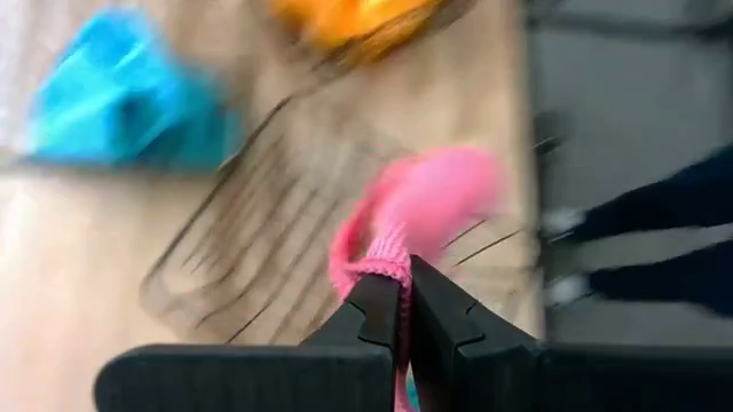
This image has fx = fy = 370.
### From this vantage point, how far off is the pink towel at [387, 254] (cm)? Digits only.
10

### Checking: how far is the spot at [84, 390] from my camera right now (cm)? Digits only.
39

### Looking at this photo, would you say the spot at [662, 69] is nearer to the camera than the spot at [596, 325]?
No

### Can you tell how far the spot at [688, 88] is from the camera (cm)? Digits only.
158

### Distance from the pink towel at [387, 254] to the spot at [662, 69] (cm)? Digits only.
206

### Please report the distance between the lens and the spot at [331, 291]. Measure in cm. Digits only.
44

